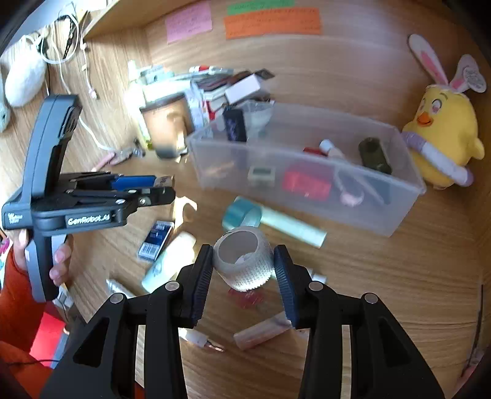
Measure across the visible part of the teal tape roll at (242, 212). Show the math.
Actual size ≈ 3.7 cm
Opposite edges: (225, 211), (260, 223)
Size in pixels = √((260 − 225)² + (223 − 211)²) = 37 px
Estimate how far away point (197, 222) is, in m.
0.22
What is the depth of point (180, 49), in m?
0.36
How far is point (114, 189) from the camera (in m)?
0.18
